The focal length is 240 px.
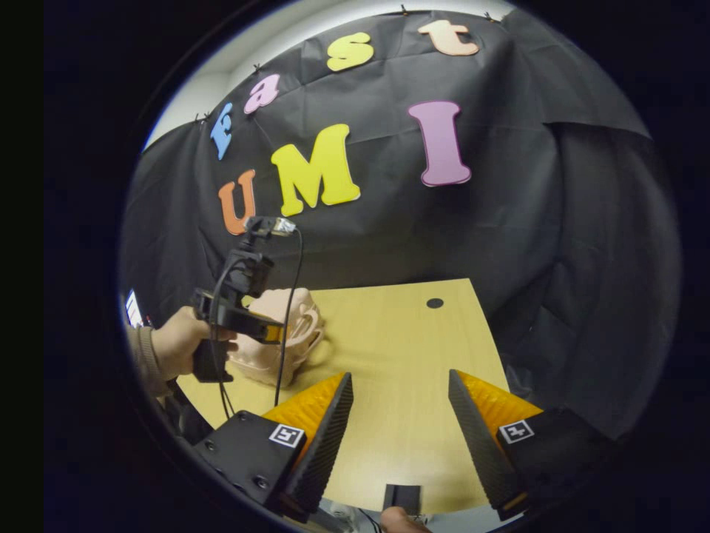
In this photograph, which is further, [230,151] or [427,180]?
[230,151]

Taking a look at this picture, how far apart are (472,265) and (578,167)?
0.616 metres

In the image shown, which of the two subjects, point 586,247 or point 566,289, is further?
point 566,289

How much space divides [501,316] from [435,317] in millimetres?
427

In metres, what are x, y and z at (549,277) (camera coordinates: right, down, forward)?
(0.785, 0.051, 0.693)

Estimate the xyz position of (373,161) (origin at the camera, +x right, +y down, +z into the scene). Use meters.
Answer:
(0.048, -0.404, 0.713)

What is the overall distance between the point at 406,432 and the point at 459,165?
83.1 cm

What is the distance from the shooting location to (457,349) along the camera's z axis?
1.641 ft

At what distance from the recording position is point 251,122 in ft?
2.592

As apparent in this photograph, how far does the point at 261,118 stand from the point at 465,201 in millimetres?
963

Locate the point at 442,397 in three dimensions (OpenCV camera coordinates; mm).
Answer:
(166, 309, 380)

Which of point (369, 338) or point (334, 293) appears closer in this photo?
point (369, 338)

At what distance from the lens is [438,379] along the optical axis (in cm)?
42.9

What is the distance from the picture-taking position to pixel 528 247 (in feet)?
2.202

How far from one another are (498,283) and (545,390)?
72.9 centimetres

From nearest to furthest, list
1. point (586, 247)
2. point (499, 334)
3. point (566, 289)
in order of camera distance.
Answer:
point (586, 247) < point (566, 289) < point (499, 334)

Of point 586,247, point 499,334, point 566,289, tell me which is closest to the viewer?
point 586,247

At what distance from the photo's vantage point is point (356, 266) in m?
0.912

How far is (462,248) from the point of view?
29.73 inches

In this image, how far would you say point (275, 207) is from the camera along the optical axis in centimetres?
91.3

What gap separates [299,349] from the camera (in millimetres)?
583

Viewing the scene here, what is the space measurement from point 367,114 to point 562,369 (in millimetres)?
1424

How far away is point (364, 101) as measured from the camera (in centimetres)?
62.9
